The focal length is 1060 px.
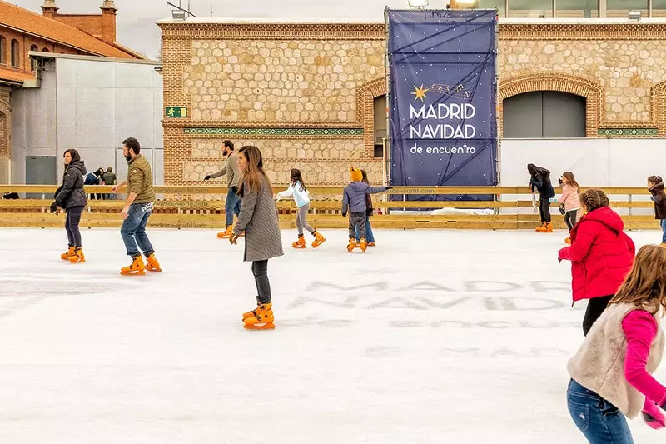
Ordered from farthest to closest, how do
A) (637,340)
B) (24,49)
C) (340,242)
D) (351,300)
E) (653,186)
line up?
1. (24,49)
2. (340,242)
3. (653,186)
4. (351,300)
5. (637,340)

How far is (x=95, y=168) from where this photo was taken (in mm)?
38031

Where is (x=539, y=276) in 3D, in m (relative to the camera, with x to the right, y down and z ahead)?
(2.72, 0.71, 13.74)

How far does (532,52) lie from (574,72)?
127 cm

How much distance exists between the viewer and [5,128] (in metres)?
39.2

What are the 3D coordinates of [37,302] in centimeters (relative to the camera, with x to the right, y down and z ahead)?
(-305, 84, 1130)

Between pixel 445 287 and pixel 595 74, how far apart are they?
17134 mm

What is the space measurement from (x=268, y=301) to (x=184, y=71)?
65.5ft

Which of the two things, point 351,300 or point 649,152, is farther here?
point 649,152

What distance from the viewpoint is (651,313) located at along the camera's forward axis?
3.67 metres

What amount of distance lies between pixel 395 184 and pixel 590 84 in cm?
737

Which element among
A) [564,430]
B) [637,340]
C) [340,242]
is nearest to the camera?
[637,340]

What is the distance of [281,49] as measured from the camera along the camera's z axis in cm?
2846

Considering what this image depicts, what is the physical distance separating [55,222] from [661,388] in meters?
23.2

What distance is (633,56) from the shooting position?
27796 mm

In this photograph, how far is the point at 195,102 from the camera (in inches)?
1130

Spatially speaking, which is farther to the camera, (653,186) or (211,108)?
(211,108)

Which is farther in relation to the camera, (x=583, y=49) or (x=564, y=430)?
(x=583, y=49)

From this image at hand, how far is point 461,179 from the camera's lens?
23.6m

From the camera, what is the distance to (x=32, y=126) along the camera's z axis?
3972 cm

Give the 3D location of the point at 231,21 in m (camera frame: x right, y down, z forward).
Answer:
(-2.66, -5.29, 28.41)

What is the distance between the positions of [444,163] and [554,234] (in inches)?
126

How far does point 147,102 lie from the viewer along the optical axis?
38150 mm
